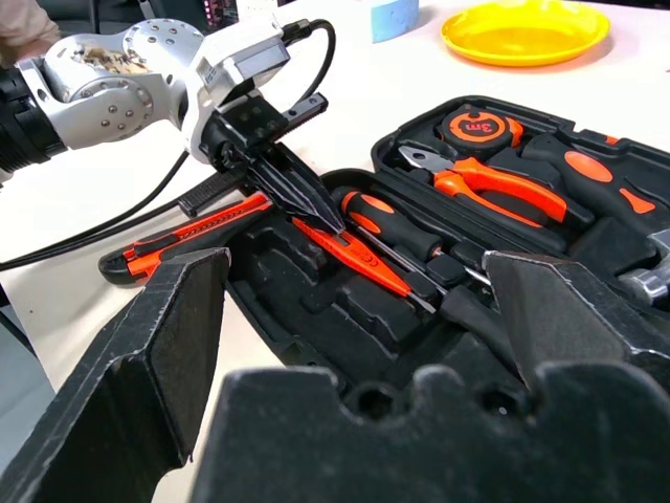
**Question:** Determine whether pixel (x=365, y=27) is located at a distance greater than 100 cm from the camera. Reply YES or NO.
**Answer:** NO

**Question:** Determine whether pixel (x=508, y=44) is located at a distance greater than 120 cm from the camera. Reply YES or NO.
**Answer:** NO

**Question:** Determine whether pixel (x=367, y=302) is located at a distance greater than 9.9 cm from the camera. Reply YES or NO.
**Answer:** YES

